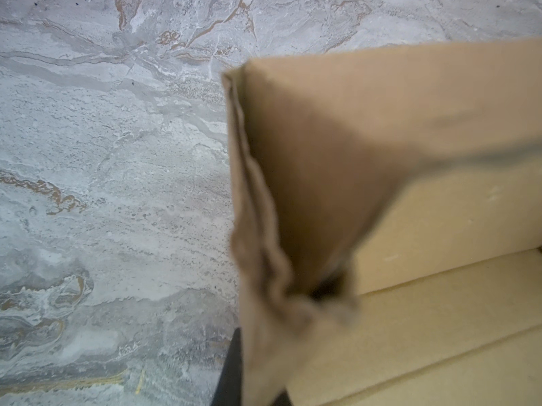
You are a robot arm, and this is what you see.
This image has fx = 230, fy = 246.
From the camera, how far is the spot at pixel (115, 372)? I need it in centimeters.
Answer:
13.6 cm
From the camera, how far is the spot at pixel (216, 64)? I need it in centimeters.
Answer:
23.0 cm
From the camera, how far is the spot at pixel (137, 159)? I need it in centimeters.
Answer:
18.3 cm
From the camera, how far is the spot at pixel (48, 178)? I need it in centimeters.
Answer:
16.4 cm
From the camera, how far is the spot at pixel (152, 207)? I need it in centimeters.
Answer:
17.3 cm
